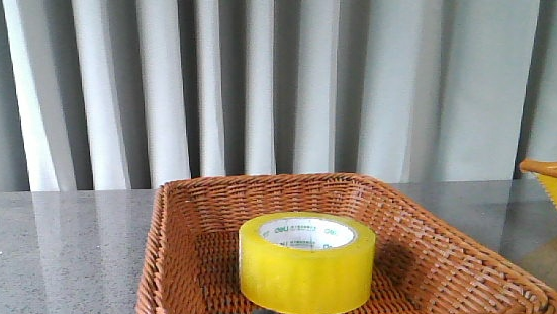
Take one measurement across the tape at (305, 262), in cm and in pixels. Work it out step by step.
Physical size: about 10.3 cm
Edges: (240, 263), (372, 263)
Apparent size = 372 - 240 = 132 px
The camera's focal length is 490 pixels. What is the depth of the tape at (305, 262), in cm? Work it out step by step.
Depth = focal length * physical size / apparent size = 490 * 10.3 / 132 = 38.2 cm
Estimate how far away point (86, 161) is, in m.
0.78
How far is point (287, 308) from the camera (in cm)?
37.3
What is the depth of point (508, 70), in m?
0.73
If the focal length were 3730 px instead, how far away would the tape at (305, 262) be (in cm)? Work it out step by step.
Depth = focal length * physical size / apparent size = 3730 * 10.3 / 132 = 291.1 cm
